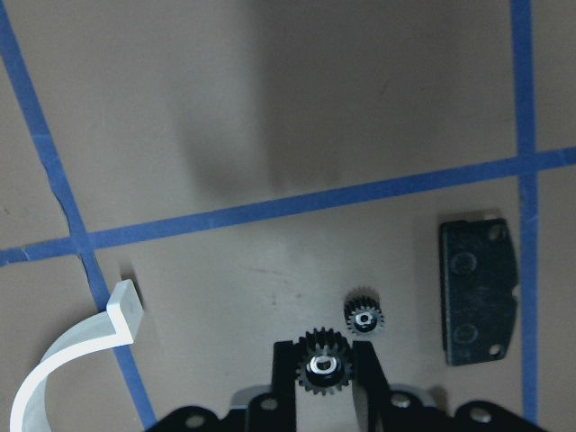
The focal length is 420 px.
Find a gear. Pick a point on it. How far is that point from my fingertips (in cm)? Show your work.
Where the fingertips would meet: pixel (322, 367), depth ≈ 16.0 cm
Gear: pixel (325, 355), depth ≈ 15.3 cm
Ahead = object depth - fingertip depth = 15.3 - 16.0 = -0.7 cm
Right of the fingertips ≈ 0.0 cm
Down from the fingertips ≈ -0.7 cm
Distance = √(ahead² + right² + down²) = √((-0.7)² + 0.0² + (-0.7)²) = 1.0 cm
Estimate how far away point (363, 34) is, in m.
0.20
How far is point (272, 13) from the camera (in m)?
0.19
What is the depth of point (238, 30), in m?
0.19
